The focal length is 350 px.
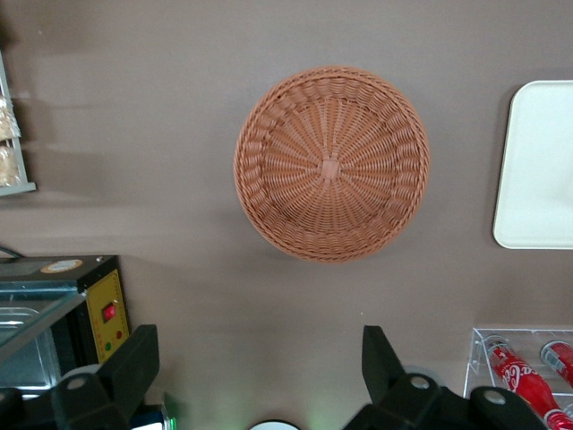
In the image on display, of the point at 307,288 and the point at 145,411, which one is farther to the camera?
the point at 145,411

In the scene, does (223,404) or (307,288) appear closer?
(307,288)

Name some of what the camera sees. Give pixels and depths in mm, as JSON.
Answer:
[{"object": "tray", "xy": [537, 171], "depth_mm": 551}, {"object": "basket", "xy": [331, 163], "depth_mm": 560}]

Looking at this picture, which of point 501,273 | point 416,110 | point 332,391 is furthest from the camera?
point 332,391

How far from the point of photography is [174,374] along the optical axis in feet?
2.265

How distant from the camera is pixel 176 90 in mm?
559

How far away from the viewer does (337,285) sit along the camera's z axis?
24.55 inches

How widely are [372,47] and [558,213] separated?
15.89 inches

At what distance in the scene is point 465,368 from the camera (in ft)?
2.127

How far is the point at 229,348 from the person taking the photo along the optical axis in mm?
668

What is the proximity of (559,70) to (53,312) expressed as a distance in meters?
0.804

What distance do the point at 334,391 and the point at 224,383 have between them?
8.60 inches

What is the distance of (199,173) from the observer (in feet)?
1.934

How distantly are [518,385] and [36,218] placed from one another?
2.777 feet

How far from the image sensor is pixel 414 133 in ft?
1.662

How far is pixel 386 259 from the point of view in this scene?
60.6 centimetres

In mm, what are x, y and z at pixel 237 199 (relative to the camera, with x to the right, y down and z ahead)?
(-88, -35, 596)

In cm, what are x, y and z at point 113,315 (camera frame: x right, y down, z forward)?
(-30.7, 16.8, 60.4)
